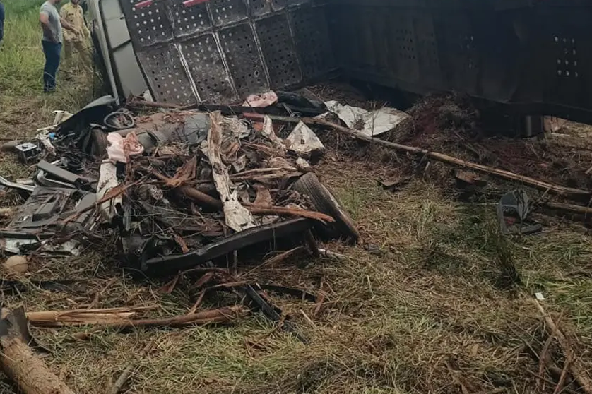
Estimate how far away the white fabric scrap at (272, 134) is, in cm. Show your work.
Edges: (263, 116), (281, 149)
Real size ≈ 33.7 cm
Apparent size = √((281 − 263)² + (149 − 116)²) = 38 px
Focal length ≈ 690 px
Depth = focal length × real size ÷ apparent size = 690 × 33.7 ÷ 38 = 611.9 cm
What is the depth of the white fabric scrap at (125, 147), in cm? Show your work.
Edges: (106, 149), (144, 149)
Real size ≈ 30.1 cm
Apparent size = 144 − 106 = 38 px
Depth = focal length × real size ÷ apparent size = 690 × 30.1 ÷ 38 = 546.6 cm
